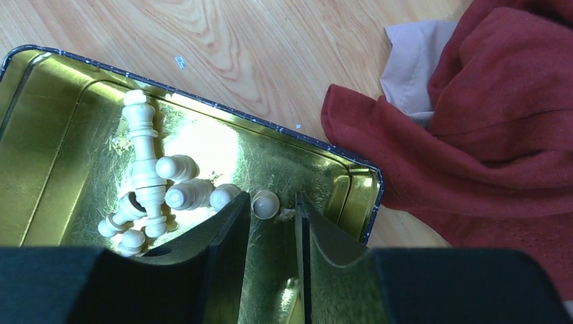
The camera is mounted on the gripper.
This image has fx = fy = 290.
Prompt: From the camera, how far is the tin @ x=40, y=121 in millimeters?
Response: 143

Prompt: Where is the small cream pawn left-right relative to the gripper fingers, and how far in millimeters? Positive means right.
Response: -4

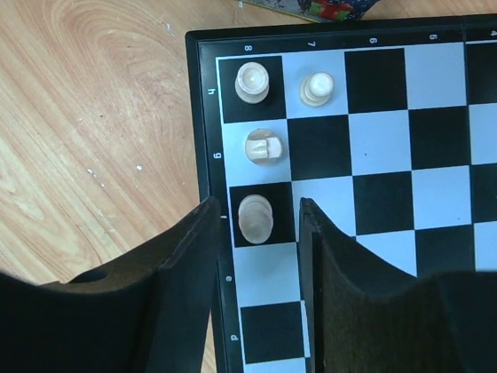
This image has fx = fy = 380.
Prompt: From the camera, how far is the board @ x=434, y=137 in millimeters?
Response: 199

Prompt: Where is the board @ x=434, y=137 left-right relative to the gripper fingers, and how far in millimeters? Use signs: + is right.
Response: 90

